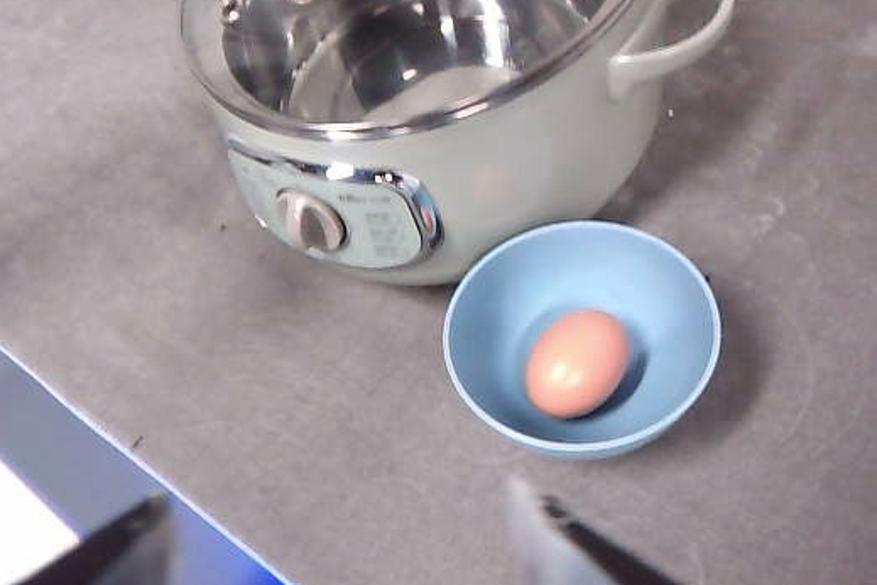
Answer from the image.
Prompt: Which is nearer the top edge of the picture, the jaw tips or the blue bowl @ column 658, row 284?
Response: the blue bowl @ column 658, row 284

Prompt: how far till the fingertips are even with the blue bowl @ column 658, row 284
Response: around 240 mm

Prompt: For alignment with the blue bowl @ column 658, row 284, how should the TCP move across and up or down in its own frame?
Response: 149 mm right; 24 mm down

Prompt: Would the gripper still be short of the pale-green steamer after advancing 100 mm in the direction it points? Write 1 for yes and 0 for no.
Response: 1

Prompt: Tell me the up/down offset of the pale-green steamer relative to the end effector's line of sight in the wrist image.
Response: 22 mm up

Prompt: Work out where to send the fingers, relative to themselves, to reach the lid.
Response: 37 mm right; 95 mm up; 428 mm forward

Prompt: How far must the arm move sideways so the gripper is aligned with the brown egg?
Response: 107 mm right

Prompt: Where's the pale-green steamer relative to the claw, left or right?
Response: right

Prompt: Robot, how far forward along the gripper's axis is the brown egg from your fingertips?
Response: around 218 mm

